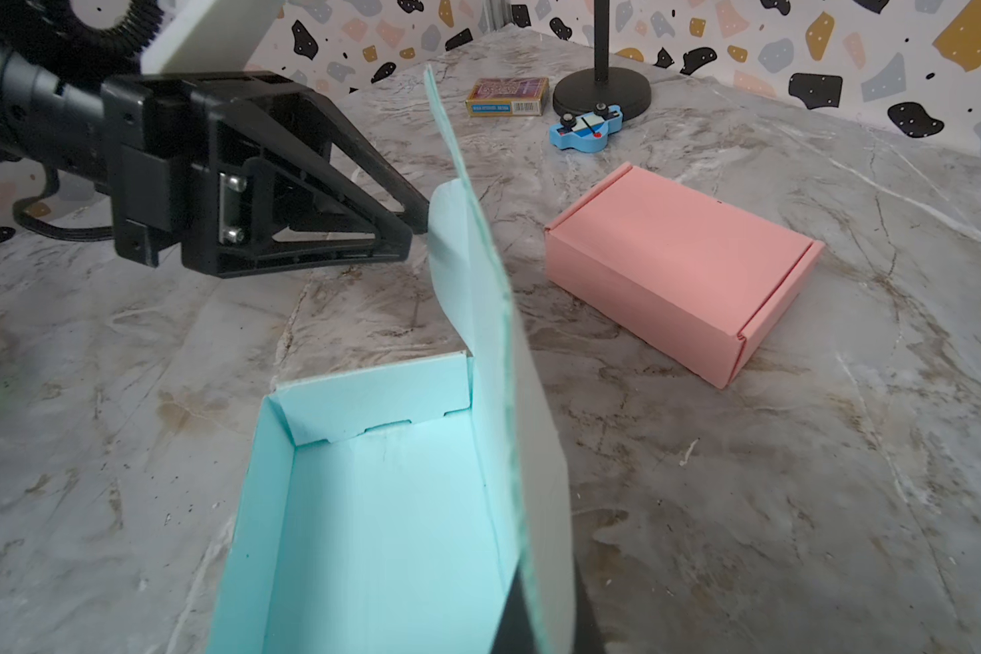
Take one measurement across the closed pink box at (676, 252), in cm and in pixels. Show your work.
Real span ≈ 10.9 cm
Edge pixels: (628, 329), (712, 197)
Span in the image = √((712 − 628)² + (329 − 197)²) = 156 px
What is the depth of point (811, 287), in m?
0.316
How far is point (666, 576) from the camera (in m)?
0.209
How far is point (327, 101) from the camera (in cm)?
22.3
